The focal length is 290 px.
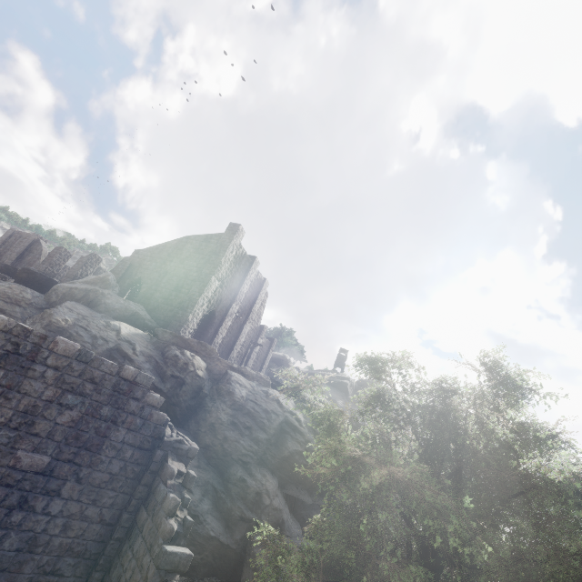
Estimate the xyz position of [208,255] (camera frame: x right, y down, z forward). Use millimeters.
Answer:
(-7769, -3305, 27469)

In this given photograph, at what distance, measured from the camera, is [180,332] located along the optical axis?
2345 centimetres

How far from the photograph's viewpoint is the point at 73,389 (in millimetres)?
8672

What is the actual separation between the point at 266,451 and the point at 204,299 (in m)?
13.6

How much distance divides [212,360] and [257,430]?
19.5 feet

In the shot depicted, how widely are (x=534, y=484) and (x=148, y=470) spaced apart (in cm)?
1058

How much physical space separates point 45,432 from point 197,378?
981 cm

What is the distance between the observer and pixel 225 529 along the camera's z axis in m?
13.6

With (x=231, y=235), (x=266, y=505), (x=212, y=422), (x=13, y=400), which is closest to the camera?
(x=13, y=400)

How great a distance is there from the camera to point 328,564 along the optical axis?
6.03m

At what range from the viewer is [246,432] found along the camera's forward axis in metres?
16.7

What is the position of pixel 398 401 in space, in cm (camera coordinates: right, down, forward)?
(321, 329, 866)

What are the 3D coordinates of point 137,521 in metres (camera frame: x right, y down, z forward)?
(-4.53, 6.81, 8.59)

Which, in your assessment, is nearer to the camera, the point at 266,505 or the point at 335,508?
the point at 335,508

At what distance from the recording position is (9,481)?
25.0 ft

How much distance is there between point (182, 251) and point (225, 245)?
15.5 ft

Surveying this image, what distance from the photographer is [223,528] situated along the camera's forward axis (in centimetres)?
1352

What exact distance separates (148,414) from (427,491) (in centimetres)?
873

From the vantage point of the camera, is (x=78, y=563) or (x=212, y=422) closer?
(x=78, y=563)

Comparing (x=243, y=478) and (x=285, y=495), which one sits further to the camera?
(x=285, y=495)

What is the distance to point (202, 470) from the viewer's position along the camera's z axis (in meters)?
14.9

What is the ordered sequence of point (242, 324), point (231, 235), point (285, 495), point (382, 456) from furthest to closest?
point (242, 324)
point (231, 235)
point (285, 495)
point (382, 456)

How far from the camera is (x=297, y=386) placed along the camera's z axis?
10.8 m
